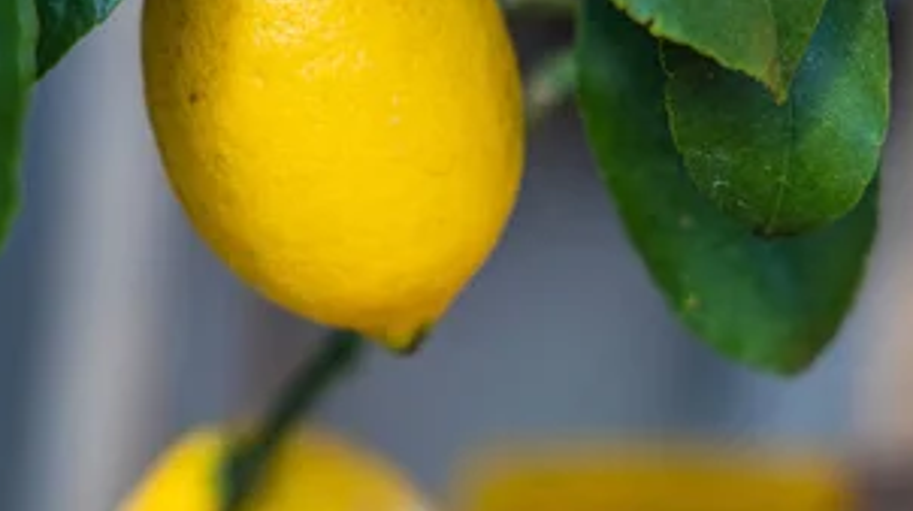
the green leaf at column 696, row 231 span across: 4.0 cm
the yellow lemon at column 331, row 89 camera range: 48.7 cm
camera depth of the leaf stem at column 261, row 458: 66.5 cm
